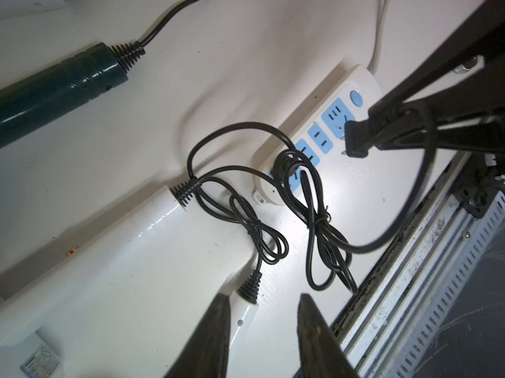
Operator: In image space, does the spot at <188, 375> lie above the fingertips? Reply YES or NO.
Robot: NO
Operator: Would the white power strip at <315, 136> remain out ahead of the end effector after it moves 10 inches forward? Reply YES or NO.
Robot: NO
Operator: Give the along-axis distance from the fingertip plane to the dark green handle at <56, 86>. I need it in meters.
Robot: 0.137 meters
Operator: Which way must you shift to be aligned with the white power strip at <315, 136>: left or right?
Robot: right
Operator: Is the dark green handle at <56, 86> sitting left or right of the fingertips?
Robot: left
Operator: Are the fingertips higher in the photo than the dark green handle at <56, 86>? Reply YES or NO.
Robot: NO
